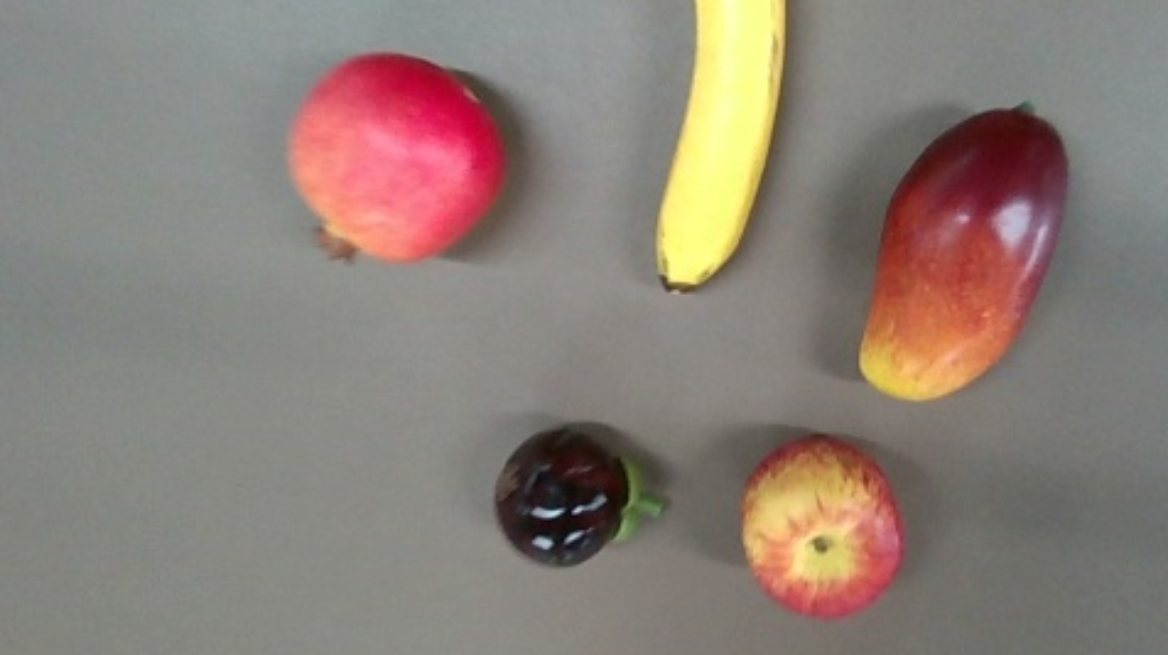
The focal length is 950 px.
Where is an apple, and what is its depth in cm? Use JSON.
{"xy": [820, 513], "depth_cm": 39.3}
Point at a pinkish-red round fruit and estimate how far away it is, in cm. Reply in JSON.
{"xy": [396, 145], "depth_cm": 35.0}
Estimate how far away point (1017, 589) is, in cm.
46.9
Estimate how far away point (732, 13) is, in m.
0.35
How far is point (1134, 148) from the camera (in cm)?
39.5
